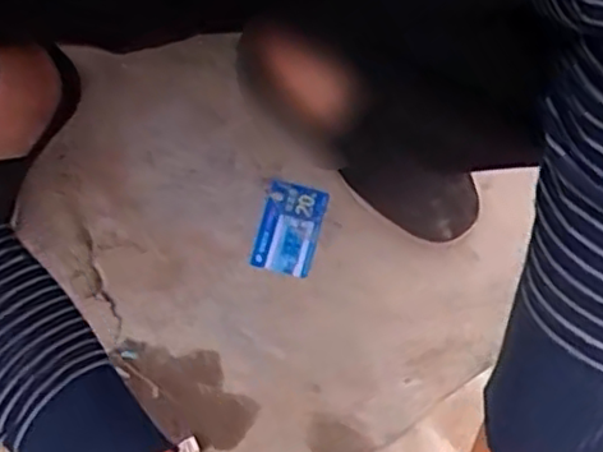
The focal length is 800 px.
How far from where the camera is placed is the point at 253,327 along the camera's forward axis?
2.265 feet

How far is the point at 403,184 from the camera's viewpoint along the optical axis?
705 millimetres

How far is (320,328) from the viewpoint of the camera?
695mm

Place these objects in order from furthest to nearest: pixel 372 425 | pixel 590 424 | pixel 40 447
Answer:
1. pixel 372 425
2. pixel 40 447
3. pixel 590 424

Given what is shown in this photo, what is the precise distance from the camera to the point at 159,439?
0.424 m

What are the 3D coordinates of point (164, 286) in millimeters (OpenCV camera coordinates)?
(-122, 54, 707)

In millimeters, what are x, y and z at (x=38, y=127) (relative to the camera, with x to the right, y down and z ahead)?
(-236, -89, 711)

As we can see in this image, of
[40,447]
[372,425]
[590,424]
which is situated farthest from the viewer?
[372,425]

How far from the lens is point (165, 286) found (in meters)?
0.707

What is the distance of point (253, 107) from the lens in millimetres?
767

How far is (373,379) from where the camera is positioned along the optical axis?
0.679 meters

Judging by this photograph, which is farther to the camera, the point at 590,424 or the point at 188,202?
the point at 188,202

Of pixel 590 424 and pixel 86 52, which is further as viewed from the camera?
pixel 86 52

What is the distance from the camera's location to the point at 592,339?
0.970 ft

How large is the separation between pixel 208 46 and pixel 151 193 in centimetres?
16.0

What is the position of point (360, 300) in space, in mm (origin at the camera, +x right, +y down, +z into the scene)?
(52, 66, 705)

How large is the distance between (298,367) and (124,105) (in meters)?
0.306

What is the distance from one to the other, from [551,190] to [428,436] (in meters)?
0.395

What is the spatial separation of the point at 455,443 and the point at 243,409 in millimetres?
179

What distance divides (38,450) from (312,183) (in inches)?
15.61

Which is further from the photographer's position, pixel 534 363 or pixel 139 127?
pixel 139 127

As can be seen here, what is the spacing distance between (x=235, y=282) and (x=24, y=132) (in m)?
0.228

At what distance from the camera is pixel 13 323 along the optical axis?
0.424 meters
